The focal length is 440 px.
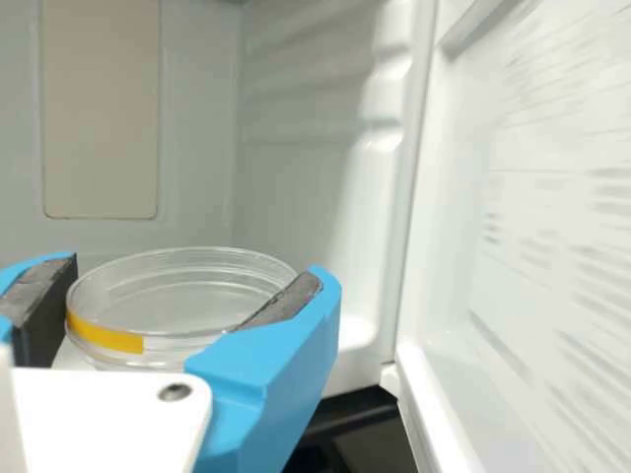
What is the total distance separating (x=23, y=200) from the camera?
41.5 centimetres

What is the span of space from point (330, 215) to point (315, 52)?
0.125 meters

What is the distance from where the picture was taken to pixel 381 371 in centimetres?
28.8

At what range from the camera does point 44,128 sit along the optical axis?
408 millimetres

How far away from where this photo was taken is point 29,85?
395 mm

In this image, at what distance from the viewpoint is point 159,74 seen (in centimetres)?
44.3

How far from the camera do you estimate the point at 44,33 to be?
0.391 metres

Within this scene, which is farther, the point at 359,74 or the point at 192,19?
the point at 192,19

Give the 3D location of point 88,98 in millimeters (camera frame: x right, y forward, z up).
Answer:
(-212, 419, 129)

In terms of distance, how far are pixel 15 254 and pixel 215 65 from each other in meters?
0.268

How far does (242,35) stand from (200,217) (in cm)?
19.7

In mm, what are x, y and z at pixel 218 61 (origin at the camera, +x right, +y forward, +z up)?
(-101, 466, 182)

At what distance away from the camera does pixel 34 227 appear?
0.424m

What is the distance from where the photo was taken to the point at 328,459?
289mm

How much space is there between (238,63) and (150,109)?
0.104m

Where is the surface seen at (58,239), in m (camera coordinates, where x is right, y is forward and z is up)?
(-0.251, 0.437, -0.004)

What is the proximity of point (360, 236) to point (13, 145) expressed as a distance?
0.328 m

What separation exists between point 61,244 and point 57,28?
7.84 inches

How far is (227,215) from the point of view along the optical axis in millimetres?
505

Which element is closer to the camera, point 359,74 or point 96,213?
point 359,74
